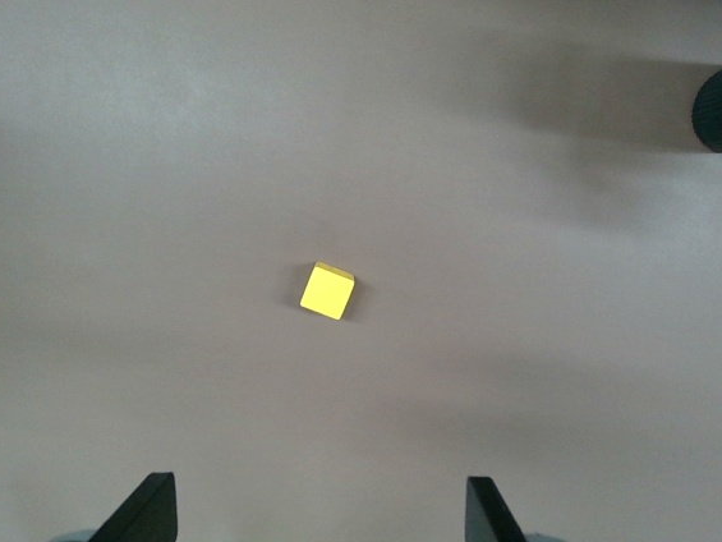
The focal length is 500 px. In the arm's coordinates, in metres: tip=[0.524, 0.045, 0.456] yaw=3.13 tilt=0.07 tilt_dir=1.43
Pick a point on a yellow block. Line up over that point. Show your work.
Yellow block: pixel (327, 290)
Going straight down, the gripper lands at: (348, 294)
Gap right in the picture: about -0.023 m
Gap up in the picture: about 0.005 m
Picture right, in the arm's axes = (cos(yaw), sin(yaw)) = (cos(3.13), sin(3.13)) = (-1.000, 0.012)
Picture up, in the arm's axes = (-sin(yaw), cos(yaw)) = (-0.012, -1.000)
Move = gap right * picture right + gap up * picture up = -0.023 * (-1.000, 0.012) + 0.005 * (-0.012, -1.000) = (0.023, -0.005) m
Goal = tip + move = (0.524, 0.045) + (0.023, -0.005) = (0.547, 0.040) m
Length of the move = sqrt(0.023^2 + (-0.005)^2) = 0.024 m
Lined up to begin with (within 0.02 m)? 0.024 >= 0.02, so no
